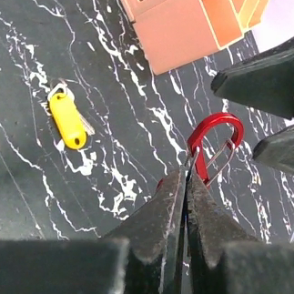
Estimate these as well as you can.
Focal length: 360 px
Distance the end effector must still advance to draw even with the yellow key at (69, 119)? The yellow key at (69, 119): 11.7 cm.
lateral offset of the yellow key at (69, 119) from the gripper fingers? 9.8 cm to the left, roughly.
